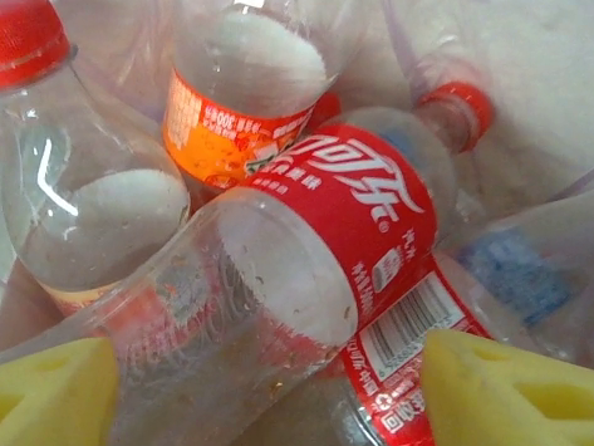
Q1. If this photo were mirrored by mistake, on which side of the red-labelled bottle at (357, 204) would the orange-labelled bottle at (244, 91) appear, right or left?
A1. Right

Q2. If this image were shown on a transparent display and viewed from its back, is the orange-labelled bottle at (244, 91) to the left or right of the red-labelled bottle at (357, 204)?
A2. Right

